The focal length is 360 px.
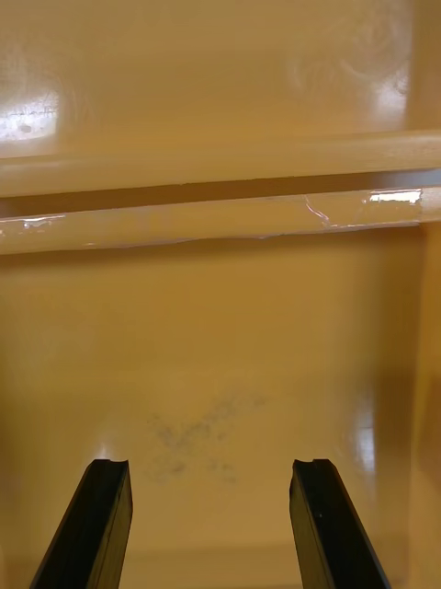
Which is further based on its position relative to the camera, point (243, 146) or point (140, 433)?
point (140, 433)

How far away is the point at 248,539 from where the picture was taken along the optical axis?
10.50 inches

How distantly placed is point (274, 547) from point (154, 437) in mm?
127

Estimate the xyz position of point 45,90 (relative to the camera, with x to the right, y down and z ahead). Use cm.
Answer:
(-9.1, -11.1, 19.6)

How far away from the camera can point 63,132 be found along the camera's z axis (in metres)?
0.201

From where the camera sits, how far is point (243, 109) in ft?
0.655

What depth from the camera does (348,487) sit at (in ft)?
0.843

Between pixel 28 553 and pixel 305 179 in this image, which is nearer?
pixel 305 179

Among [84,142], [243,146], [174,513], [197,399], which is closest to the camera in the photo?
[243,146]

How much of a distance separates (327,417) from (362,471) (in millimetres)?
52

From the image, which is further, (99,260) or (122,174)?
(99,260)

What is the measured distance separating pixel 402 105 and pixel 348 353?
0.488ft

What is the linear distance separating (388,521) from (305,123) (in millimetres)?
280

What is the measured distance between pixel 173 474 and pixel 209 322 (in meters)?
0.114

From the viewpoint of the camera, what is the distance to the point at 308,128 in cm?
20.2

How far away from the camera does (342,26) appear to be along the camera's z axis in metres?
0.191

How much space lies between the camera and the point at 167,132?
202 millimetres

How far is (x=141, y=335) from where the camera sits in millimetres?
229

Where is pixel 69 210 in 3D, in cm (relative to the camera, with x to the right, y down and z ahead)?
(-6.0, -3.5, 15.1)

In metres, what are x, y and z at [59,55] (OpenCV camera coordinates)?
(-0.082, -0.128, 0.192)

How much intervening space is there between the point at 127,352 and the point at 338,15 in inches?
8.86

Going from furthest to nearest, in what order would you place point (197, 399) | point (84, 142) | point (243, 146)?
point (197, 399) > point (84, 142) > point (243, 146)

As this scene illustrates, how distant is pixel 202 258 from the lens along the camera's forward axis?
218mm
